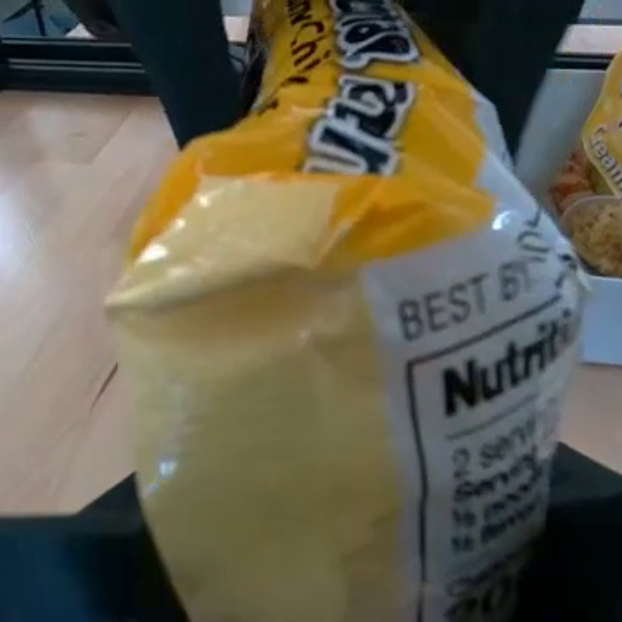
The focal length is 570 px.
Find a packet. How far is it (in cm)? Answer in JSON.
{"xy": [322, 329], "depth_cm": 5.0}
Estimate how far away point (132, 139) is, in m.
0.435
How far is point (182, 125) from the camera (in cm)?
9.3
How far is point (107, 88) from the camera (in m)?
0.492
